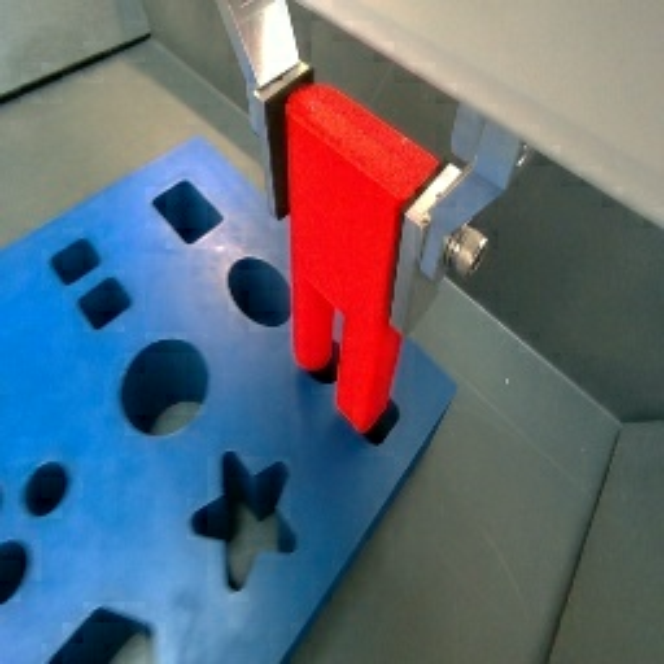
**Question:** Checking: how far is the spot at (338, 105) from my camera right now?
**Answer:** Around 12.5 cm.

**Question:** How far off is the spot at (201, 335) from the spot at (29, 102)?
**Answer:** It's about 31.7 cm.

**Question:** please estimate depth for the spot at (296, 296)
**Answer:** Maybe 17.2 cm.

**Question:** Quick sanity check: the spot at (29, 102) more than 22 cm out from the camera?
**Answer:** yes

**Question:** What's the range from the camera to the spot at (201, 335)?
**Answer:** About 21.9 cm.

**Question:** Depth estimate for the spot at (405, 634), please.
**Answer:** The depth is 20.6 cm.

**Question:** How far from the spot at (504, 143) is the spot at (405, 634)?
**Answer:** I'd say 18.9 cm.

